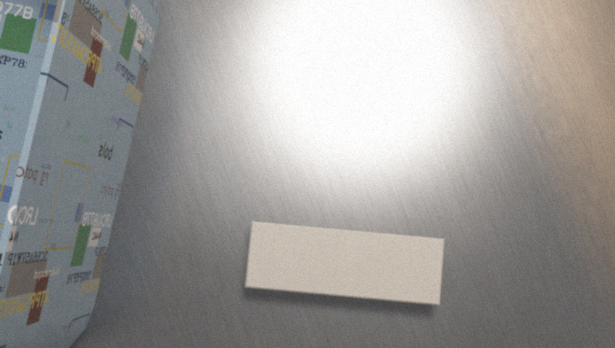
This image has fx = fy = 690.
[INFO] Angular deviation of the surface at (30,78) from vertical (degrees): 90
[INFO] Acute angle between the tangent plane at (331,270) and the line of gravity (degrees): 90
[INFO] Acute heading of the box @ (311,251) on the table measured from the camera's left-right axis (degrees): 5
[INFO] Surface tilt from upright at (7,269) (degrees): 0
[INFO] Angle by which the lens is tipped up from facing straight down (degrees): 5
